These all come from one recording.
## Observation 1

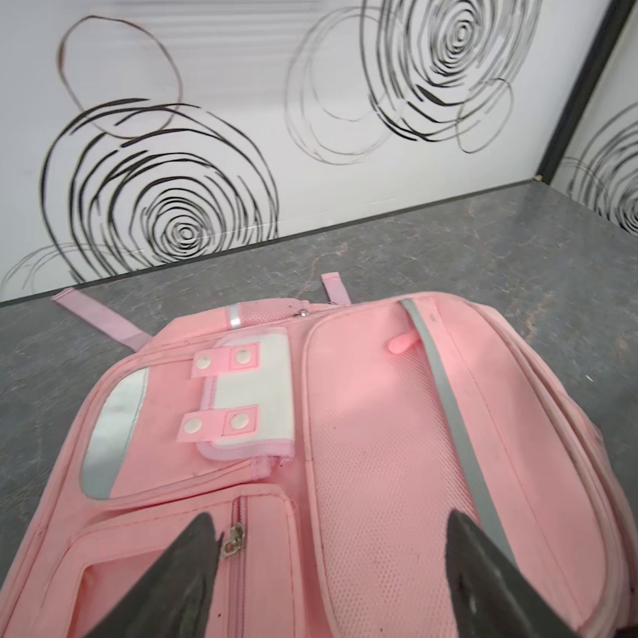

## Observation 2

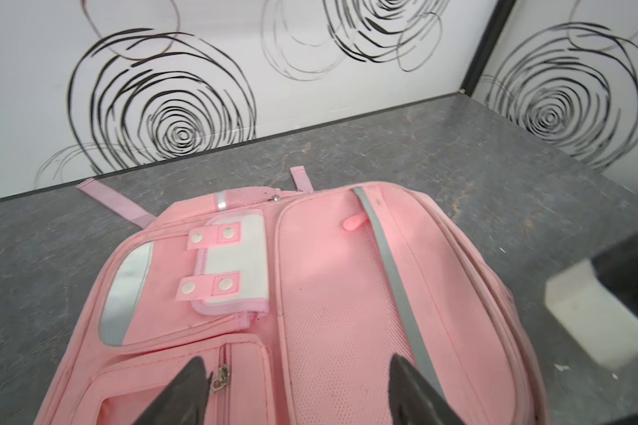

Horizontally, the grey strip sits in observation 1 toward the right.
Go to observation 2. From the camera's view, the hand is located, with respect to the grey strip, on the left.
